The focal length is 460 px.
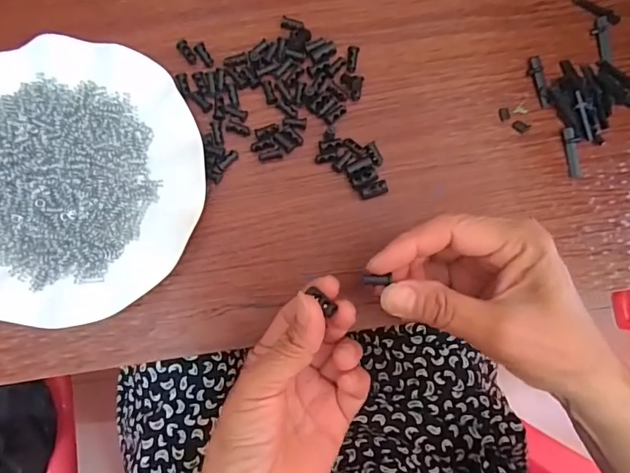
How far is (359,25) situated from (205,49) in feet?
0.374

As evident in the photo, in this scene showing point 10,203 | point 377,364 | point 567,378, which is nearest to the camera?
point 567,378

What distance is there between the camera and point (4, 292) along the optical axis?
0.940 ft

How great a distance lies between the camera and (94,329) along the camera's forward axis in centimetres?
30.6

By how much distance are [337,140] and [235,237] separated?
9.8 centimetres

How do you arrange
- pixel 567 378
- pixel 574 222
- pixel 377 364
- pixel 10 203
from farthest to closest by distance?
pixel 377 364 → pixel 574 222 → pixel 10 203 → pixel 567 378

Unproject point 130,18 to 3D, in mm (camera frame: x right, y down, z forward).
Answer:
(-136, -160, 333)

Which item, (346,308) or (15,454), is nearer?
(346,308)

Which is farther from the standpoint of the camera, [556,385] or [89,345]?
[89,345]

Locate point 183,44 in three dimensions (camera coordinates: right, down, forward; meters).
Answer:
(-0.096, -0.139, 0.329)

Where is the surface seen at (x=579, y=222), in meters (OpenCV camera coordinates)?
(0.186, -0.010, 0.341)

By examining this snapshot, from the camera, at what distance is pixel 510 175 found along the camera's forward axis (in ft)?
1.120

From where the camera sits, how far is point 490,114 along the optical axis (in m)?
0.343

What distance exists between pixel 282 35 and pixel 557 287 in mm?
242

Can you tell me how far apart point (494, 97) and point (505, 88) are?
0.43 inches

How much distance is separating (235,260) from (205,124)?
0.320ft

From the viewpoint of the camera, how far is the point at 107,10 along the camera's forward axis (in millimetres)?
333

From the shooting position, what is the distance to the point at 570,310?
23.5cm

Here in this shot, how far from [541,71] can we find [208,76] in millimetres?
236

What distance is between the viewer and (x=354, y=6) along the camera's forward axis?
34.5 centimetres

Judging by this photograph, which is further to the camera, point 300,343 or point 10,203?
point 10,203

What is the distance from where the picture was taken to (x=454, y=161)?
335 mm

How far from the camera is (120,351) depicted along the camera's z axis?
1.008 feet
